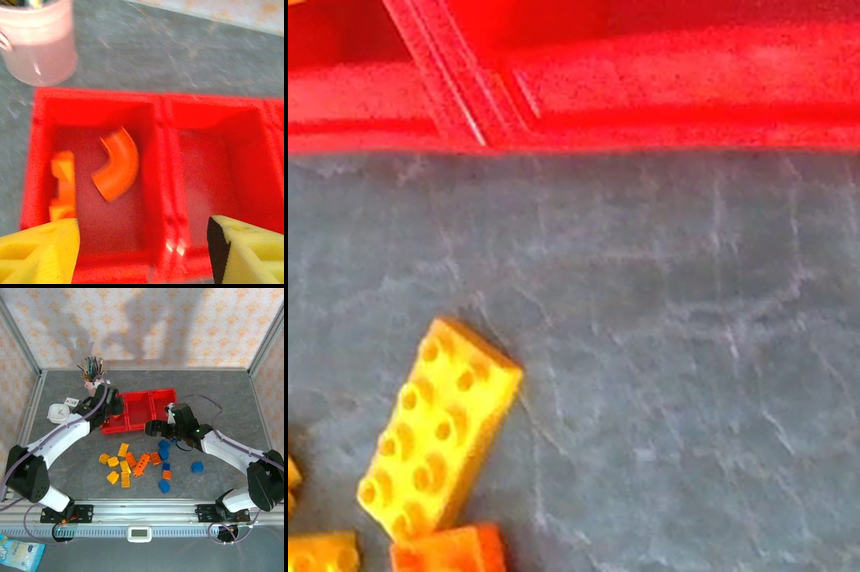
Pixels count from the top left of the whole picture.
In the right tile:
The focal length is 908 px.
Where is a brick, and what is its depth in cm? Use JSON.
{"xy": [446, 425], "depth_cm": 26.0}
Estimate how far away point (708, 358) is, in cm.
22.8
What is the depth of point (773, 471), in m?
0.213
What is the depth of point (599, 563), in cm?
23.6
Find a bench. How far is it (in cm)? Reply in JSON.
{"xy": [782, 313], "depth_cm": 21.8}
